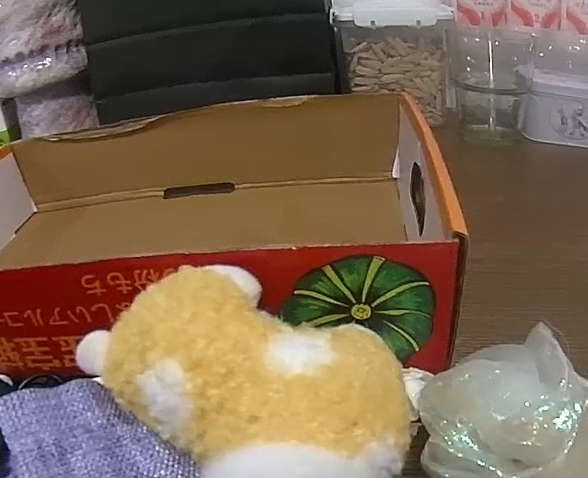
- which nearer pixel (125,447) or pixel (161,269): Pixel (125,447).
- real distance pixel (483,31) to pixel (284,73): 20.5 centimetres.
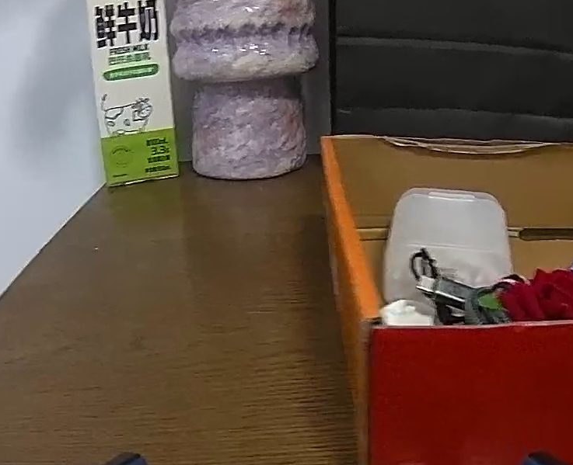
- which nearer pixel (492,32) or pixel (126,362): Pixel (126,362).
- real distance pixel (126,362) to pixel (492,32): 41.0 centimetres.
